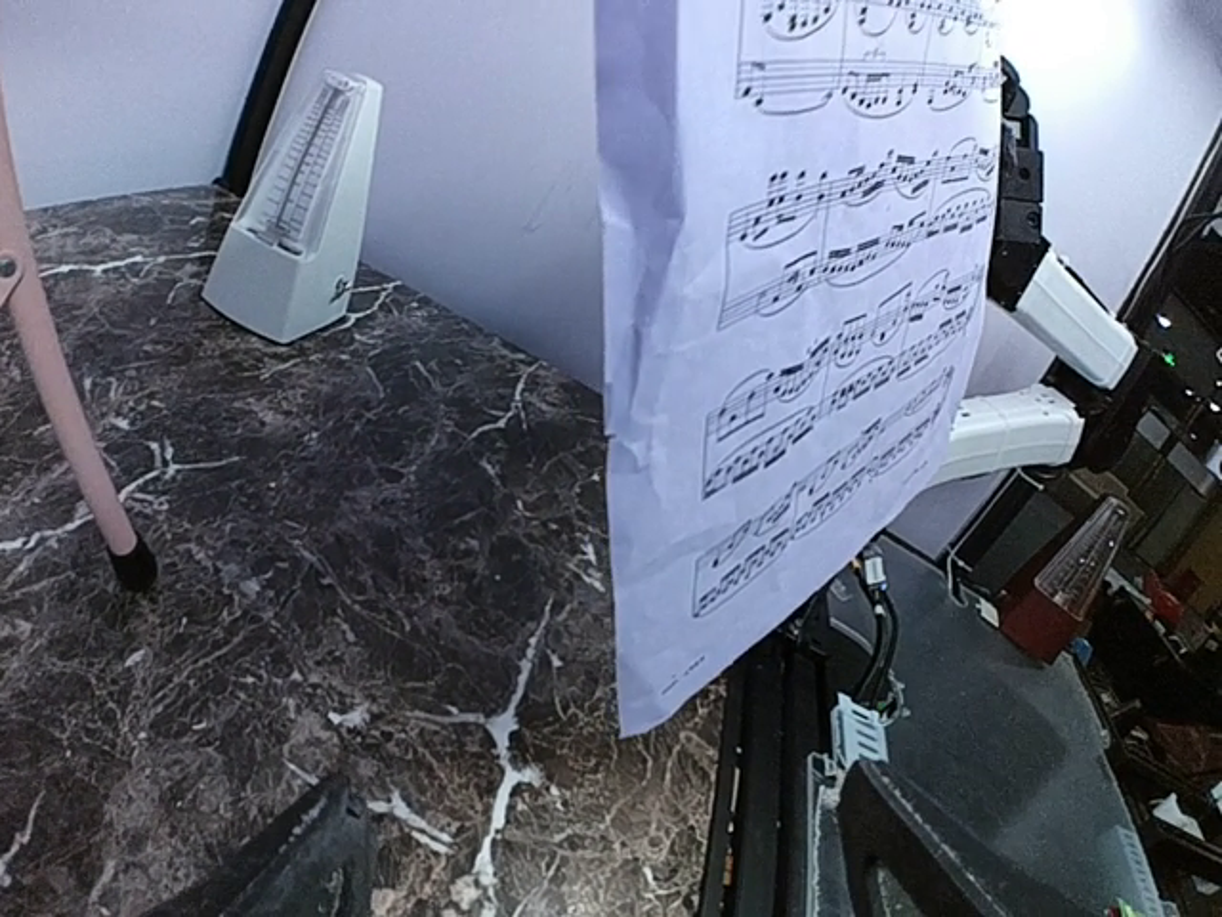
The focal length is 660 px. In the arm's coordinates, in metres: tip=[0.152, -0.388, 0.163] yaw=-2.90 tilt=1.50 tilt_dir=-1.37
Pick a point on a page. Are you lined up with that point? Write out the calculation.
Page: pixel (802, 325)
Where the gripper would land if it went straight down: below the image
Error right in the image ≈ 0.020 m
Error up in the image ≈ 0.088 m
Image right, in the arm's axes = (cos(yaw), sin(yaw)) = (cos(-2.90), sin(-2.90)) = (-0.971, -0.239)
Image up, in the arm's axes = (-sin(yaw), cos(yaw)) = (0.239, -0.971)
Move = error right × image right + error up × image up = 0.020 × (-0.971, -0.239) + 0.088 × (0.239, -0.971) = (0.002, -0.090) m
New position = tip + move = (0.152, -0.388) + (0.002, -0.090) = (0.154, -0.478) m
Length of the move = √(0.002² + (-0.090)²) = 0.090 m
Lined up (within 0.02 m)? 0.090 ≥ 0.02, so no
